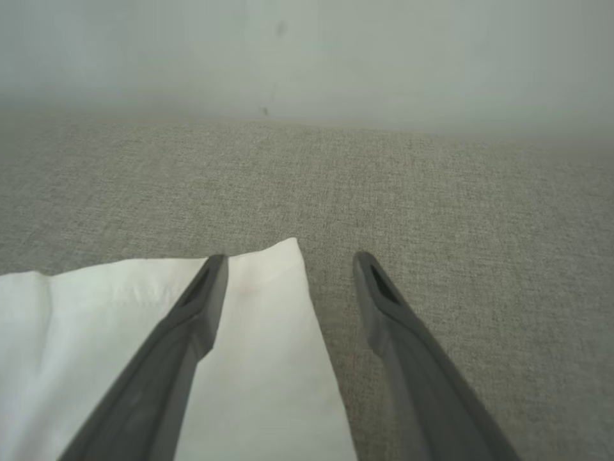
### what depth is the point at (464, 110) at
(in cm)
31.1

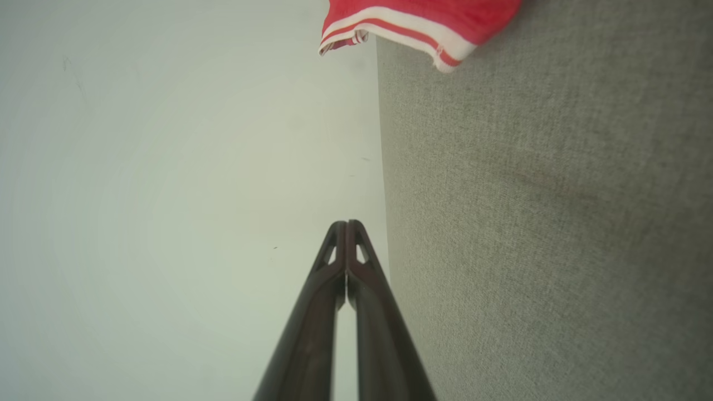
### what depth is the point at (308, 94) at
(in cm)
48.3

